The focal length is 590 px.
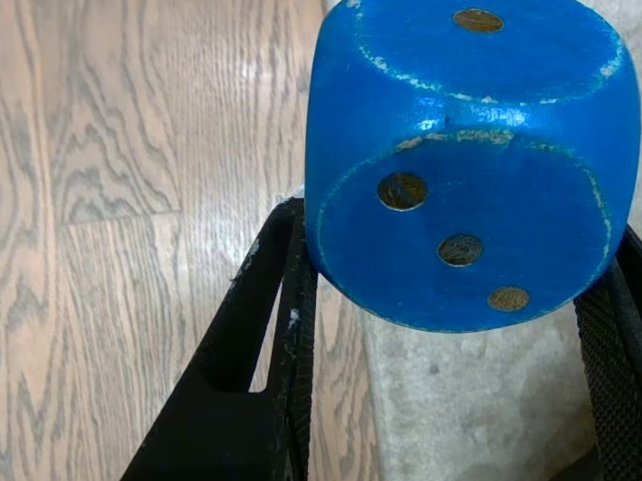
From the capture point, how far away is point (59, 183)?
0.618 meters

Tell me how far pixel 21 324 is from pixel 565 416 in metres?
0.547

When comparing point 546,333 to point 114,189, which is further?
point 114,189

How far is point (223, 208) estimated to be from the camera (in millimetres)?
597

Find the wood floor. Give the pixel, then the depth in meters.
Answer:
[38,174], 0.621 meters

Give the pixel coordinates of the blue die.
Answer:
(471, 147)

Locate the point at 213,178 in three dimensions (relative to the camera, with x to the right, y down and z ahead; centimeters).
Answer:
(-10.4, -6.1, 59.7)

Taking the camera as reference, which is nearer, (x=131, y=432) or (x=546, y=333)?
(x=546, y=333)

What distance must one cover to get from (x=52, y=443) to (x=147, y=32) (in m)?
0.423

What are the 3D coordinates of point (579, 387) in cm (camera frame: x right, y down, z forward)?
(24.5, 14.1, 54.1)

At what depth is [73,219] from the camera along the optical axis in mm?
618

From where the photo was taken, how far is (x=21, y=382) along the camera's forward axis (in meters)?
0.637

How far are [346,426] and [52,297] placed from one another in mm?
321

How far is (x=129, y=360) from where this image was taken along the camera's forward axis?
24.23 inches

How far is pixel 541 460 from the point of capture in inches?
21.60

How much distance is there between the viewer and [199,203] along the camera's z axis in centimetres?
60.0

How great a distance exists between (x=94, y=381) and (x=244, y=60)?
354mm

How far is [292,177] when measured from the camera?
587 millimetres
